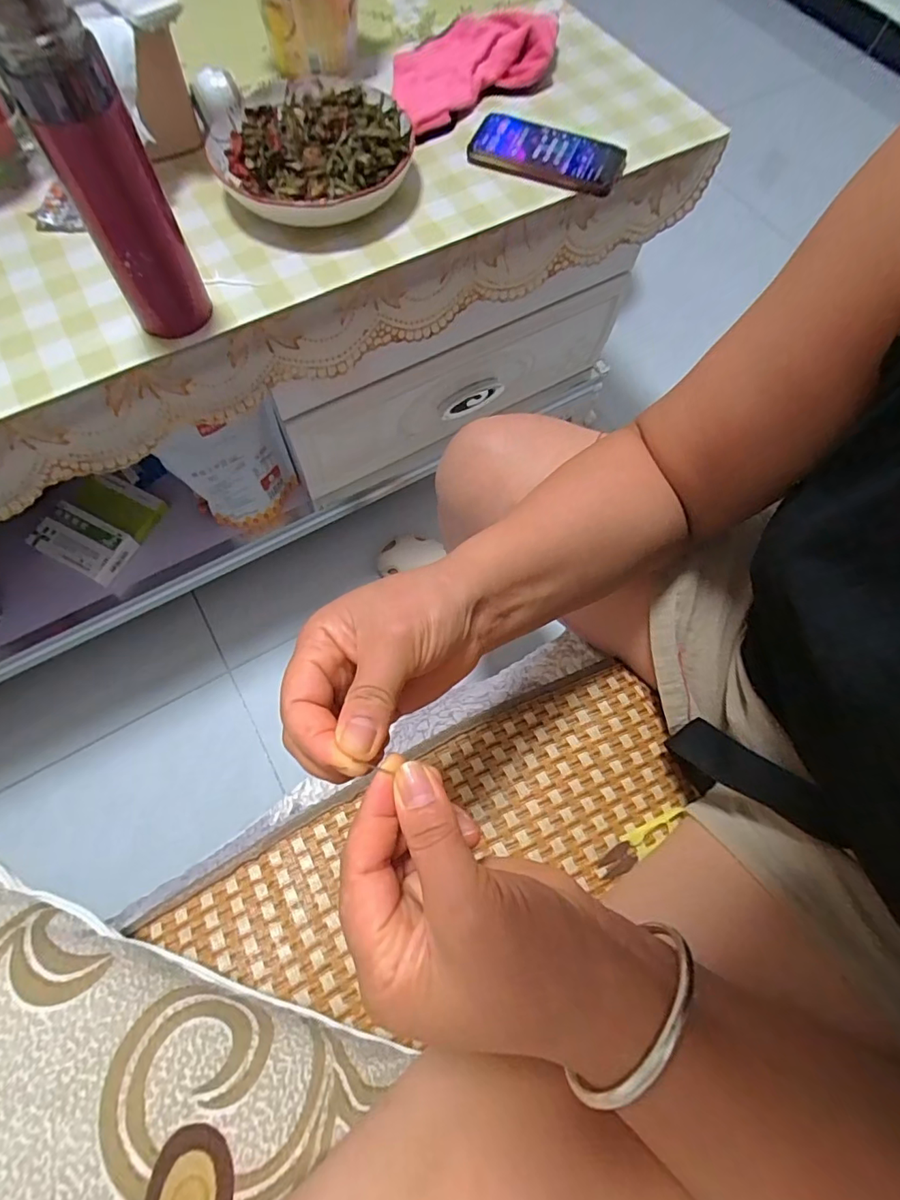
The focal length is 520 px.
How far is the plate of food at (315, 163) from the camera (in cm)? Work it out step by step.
Endpoints: (204, 149), (414, 149)
Real size ~ 22.7 cm
Size in the image = 414 - 204 = 210 px
Distance from the camera = focal length * real size / size in the image = 520 * 22.7 / 210 = 56.2 cm
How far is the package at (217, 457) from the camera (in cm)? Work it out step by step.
Endpoints: (156, 457), (275, 414)
Real size ~ 18.2 cm
Size in the image = sqrt((275 - 156)**2 + (457 - 414)**2) = 127 px
Distance from the camera = focal length * real size / size in the image = 520 * 18.2 / 127 = 74.5 cm
